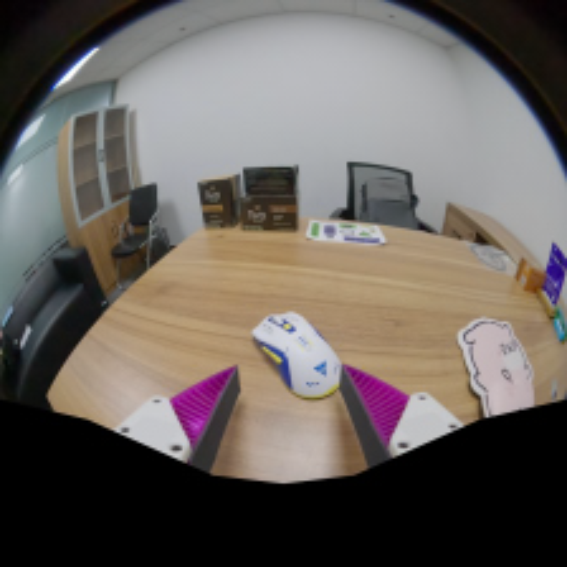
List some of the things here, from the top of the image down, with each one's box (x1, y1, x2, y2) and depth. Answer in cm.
black chair: [332, 162, 438, 233]; 107.0 cm
dark brown box: [197, 175, 240, 228]; 55.6 cm
black chair: [111, 185, 159, 289]; 162.7 cm
dark brown box: [240, 195, 299, 230]; 54.5 cm
white sticker sheet: [306, 220, 387, 246]; 55.7 cm
white computer mouse: [253, 311, 342, 397]; 20.7 cm

